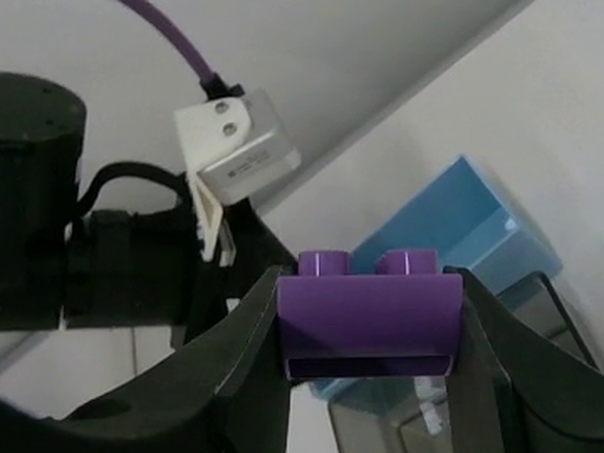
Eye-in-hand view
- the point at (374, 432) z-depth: 0.435m.
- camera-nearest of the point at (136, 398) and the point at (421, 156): The point at (136, 398).
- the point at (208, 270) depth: 0.321m.
